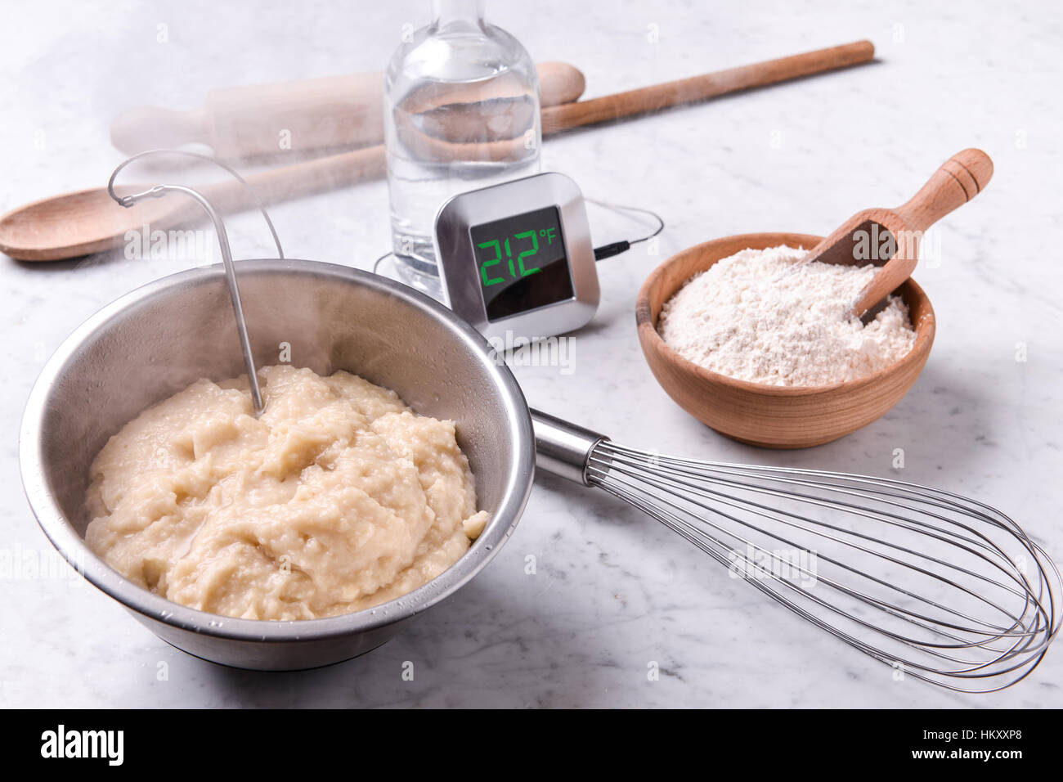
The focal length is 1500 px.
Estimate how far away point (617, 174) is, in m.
0.97
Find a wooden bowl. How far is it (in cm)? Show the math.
Location: (760, 399)
Opposite edges: (639, 325), (899, 402)
Apparent size = √((899 - 639)² + (402 - 325)²) = 271 px
True size ≈ 12.8 cm
Distance = focal length × true size / apparent size = 1500 × 12.8 / 271 = 70.8 cm
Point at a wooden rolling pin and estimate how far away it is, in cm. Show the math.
Location: (296, 117)
Opposite edges: (110, 137), (583, 82)
Apparent size = √((583 - 110)² + (137 - 82)²) = 476 px
True size ≈ 29.6 cm
Distance = focal length × true size / apparent size = 1500 × 29.6 / 476 = 93.3 cm
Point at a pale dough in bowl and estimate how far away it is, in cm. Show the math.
Location: (283, 496)
Opposite edges: (88, 502), (474, 492)
Apparent size = √((474 - 88)² + (502 - 492)²) = 386 px
True size ≈ 16.5 cm
Distance = focal length × true size / apparent size = 1500 × 16.5 / 386 = 64.1 cm
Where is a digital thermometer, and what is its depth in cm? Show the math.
Location: (518, 258)
Opposite edges: (452, 198), (588, 319)
Apparent size = √((588 - 452)² + (319 - 198)²) = 182 px
True size ≈ 9.6 cm
Distance = focal length × true size / apparent size = 1500 × 9.6 / 182 = 79.1 cm
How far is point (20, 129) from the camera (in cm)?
99.6
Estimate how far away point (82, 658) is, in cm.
64.7
